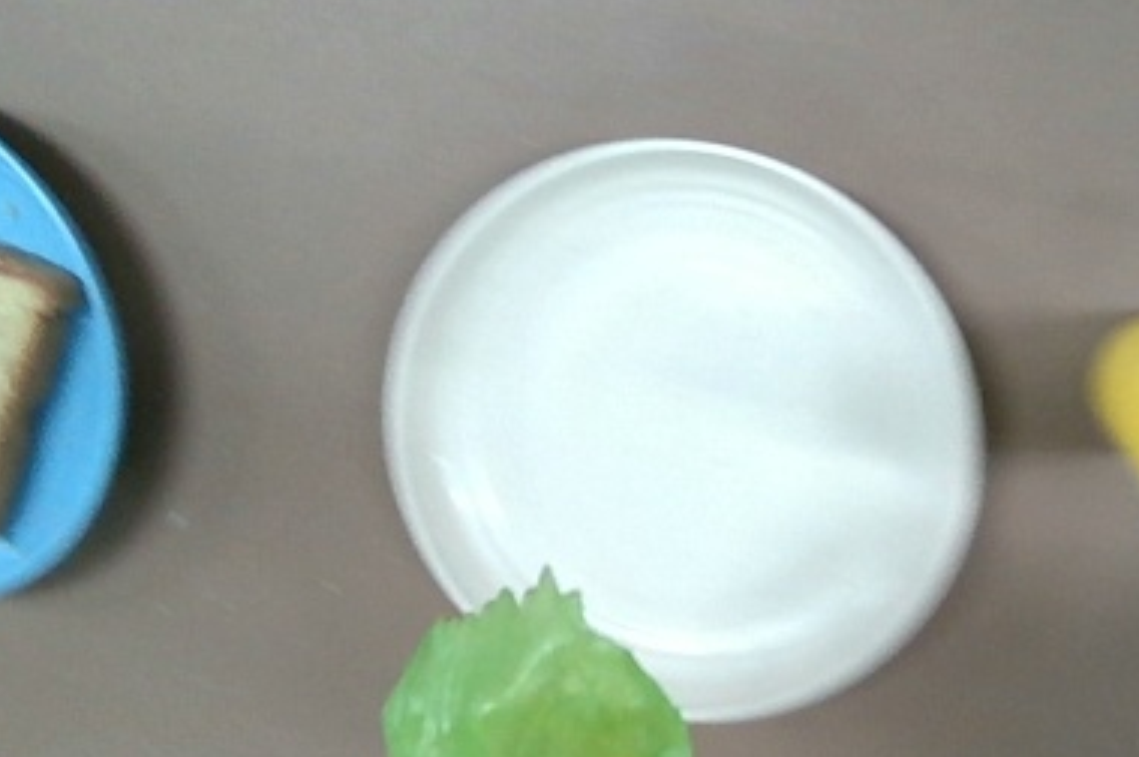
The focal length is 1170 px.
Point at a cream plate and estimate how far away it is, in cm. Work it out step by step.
Position in the image: (686, 428)
Edges: (412, 281), (965, 553)
Apparent span = √((965 − 412)² + (553 − 281)²) = 616 px
Real span ≈ 20.2 cm
Distance from the camera = focal length × real span / apparent span = 1170 × 20.2 / 616 = 38.4 cm
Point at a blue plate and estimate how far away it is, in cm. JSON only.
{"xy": [67, 461], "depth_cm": 43.1}
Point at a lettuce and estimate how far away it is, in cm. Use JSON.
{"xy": [518, 755], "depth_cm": 16.5}
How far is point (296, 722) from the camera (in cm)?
46.9
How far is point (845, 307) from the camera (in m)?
0.378
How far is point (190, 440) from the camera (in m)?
0.441
